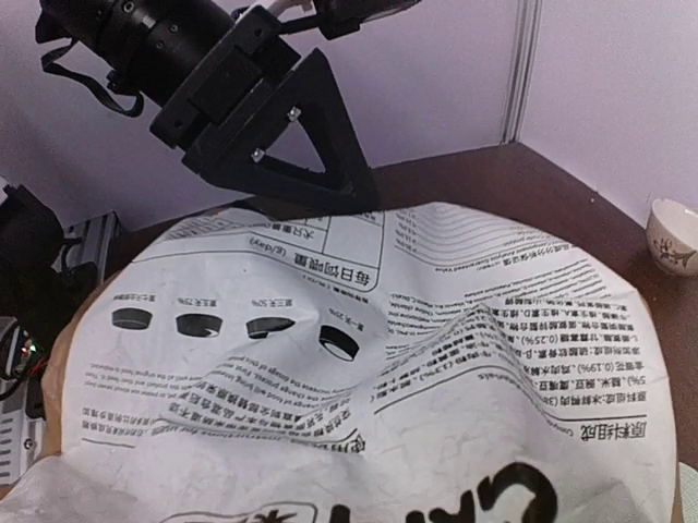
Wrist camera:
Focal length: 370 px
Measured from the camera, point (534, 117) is 62.0 cm away.
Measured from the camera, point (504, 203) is 46.8 cm away.
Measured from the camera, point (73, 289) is 33.2 cm away.
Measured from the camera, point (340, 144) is 14.7 cm away.
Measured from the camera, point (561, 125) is 56.9 cm away.
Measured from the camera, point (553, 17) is 49.0 cm away.
